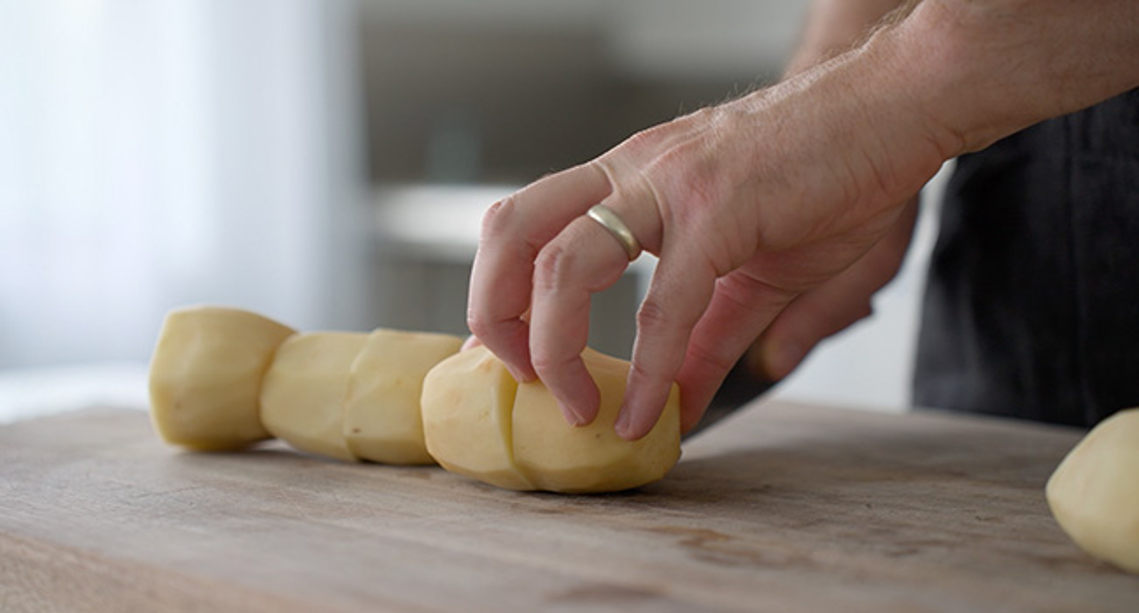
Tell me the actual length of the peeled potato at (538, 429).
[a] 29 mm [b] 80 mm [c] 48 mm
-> b
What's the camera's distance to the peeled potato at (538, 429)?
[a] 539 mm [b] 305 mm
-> a
